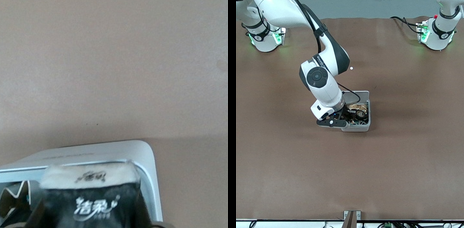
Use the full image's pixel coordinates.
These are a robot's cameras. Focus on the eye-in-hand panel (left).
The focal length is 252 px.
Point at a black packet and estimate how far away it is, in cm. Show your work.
Pixel: (91, 223)
Edge pixels: (54, 220), (138, 215)
Size in the image = √((138 - 54)² + (220 - 215)²) = 84 px
Real size ≈ 4.3 cm
Depth = focal length × real size / size in the image = 252 × 4.3 / 84 = 12.9 cm
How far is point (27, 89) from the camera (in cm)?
31.3
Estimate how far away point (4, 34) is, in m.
0.314
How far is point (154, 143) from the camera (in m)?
0.286
